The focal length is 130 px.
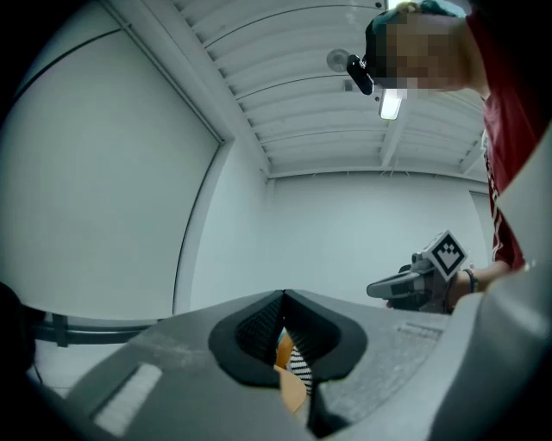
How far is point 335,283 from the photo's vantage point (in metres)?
1.374

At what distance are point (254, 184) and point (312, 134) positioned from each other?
101.8cm

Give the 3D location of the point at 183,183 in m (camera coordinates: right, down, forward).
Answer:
(-0.814, -0.329, 0.969)

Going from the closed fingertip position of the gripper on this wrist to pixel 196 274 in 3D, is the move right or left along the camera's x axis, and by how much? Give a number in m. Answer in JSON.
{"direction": "left", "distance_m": 0.630}

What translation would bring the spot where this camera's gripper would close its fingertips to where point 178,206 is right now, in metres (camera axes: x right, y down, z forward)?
(-0.829, -0.175, 0.830)

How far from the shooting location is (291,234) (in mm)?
1738

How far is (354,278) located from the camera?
1327 mm

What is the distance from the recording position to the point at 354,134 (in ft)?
4.377

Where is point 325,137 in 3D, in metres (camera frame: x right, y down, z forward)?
(0.629, -1.080, 1.457)

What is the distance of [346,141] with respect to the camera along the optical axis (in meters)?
1.454

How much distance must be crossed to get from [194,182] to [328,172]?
1.817 meters

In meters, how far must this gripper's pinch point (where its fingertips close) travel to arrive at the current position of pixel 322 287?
1.584

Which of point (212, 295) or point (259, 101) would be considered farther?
point (259, 101)

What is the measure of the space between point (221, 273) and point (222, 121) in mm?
1553

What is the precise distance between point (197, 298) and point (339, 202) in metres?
1.911

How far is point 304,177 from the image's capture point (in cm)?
199.1

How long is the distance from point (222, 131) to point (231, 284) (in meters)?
1.687

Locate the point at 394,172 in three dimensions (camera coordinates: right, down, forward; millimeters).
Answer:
(1852, -759, 1567)

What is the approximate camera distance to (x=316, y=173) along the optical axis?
6.391ft

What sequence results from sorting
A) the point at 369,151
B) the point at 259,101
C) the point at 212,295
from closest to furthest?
the point at 212,295
the point at 259,101
the point at 369,151

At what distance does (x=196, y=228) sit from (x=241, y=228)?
53.9cm

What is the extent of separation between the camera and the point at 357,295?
124.5 cm

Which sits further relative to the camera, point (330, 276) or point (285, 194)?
point (285, 194)

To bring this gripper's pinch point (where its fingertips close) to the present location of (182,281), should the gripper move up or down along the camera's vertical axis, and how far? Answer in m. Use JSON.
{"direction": "down", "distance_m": 0.438}

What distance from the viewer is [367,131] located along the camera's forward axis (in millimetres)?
1241

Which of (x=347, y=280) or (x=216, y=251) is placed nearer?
(x=216, y=251)

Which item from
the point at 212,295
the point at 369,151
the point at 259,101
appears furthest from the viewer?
the point at 369,151
